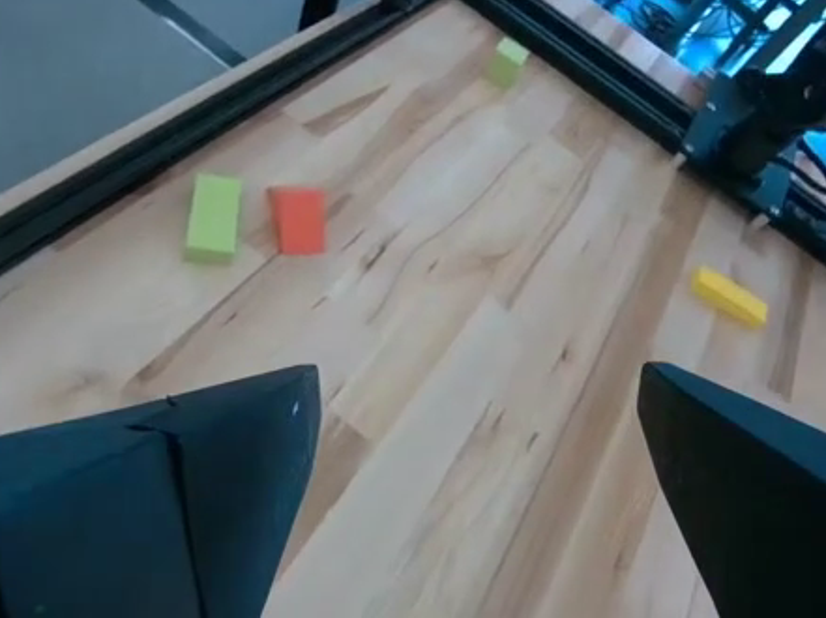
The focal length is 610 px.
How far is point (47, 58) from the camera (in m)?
1.469
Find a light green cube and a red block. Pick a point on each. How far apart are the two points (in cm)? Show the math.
Light green cube: pixel (510, 55), depth ≈ 59.2 cm
Red block: pixel (298, 203), depth ≈ 42.2 cm
Difference across the image ≈ 24.0 cm
Depth difference = 59.2 - 42.2 = 17.0 cm
Straight-line distance = √(difference across the image² + depth difference²) = √(24.0² + 17.0²) = 29.4 cm
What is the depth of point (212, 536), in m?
0.065
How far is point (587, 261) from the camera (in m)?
0.516
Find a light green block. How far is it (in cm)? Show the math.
Position in the image: (210, 242)
Opposite edges: (189, 217), (236, 221)
Apparent size = √((236 - 189)² + (221 - 217)²) = 47 px
Physical size ≈ 2.9 cm
Distance = focal length · physical size / apparent size = 610 · 2.9 / 47 = 37.6 cm
